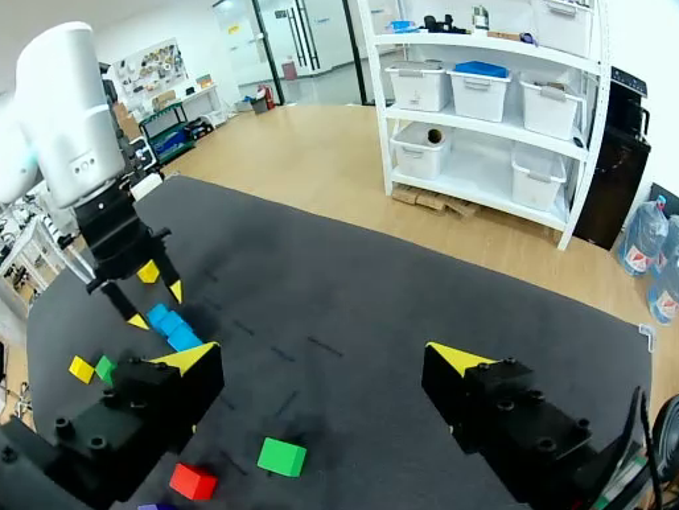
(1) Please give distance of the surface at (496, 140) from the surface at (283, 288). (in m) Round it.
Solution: ~1.66 metres.
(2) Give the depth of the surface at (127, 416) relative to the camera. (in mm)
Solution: ~47 millimetres.
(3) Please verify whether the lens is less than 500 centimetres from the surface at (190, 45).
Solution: Yes.
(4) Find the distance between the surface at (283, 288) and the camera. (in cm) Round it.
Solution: ~36 centimetres.
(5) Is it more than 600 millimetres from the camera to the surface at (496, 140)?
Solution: Yes.
